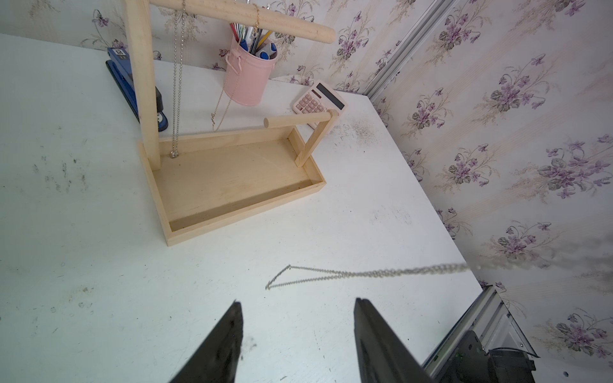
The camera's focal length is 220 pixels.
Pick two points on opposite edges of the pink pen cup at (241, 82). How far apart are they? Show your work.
True size ≈ 10.7 cm
Endpoints: (234, 101), (252, 55)
Size in pixels = sqrt((252 - 234)^2 + (101 - 55)^2) = 49 px
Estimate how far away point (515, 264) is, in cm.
60.1
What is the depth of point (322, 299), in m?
0.376
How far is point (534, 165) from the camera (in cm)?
54.9
